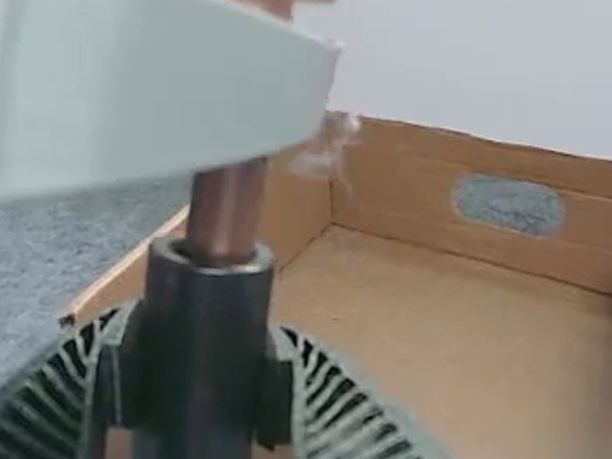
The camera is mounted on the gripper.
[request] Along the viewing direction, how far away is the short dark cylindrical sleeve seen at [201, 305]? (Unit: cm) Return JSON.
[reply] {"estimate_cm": 11.0}
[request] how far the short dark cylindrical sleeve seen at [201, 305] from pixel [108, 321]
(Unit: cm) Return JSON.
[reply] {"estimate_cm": 2.0}
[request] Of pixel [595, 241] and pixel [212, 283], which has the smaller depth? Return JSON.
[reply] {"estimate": "pixel [212, 283]"}
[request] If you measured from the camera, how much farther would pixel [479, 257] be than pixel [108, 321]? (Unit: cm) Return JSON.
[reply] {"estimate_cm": 25.2}
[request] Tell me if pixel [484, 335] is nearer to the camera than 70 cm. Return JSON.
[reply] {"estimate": true}
